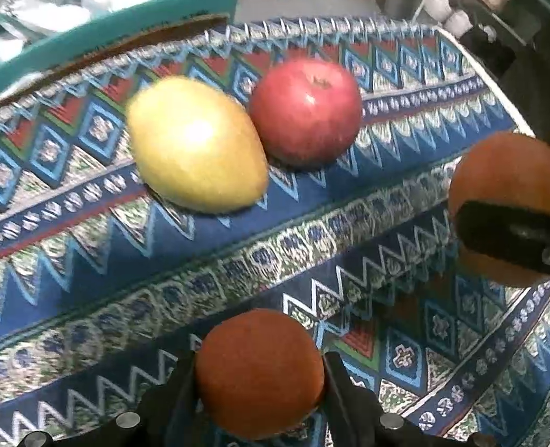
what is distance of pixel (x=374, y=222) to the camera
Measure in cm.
20.7 cm.
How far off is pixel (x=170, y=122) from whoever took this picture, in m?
0.138 m.
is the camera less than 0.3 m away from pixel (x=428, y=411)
Yes.
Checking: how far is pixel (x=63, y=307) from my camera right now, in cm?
13.8 cm.
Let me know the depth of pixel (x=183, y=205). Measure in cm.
16.0 cm.
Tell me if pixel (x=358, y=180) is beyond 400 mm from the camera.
No.
